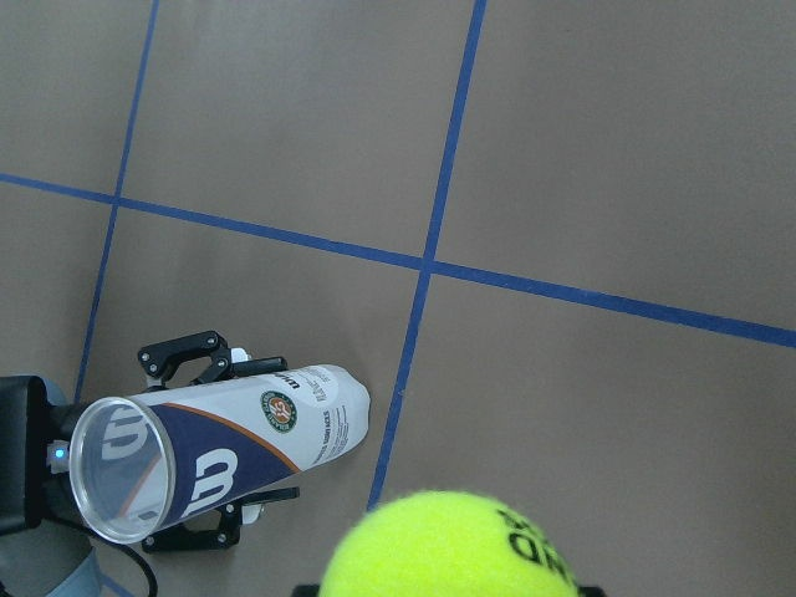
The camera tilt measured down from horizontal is 61°.
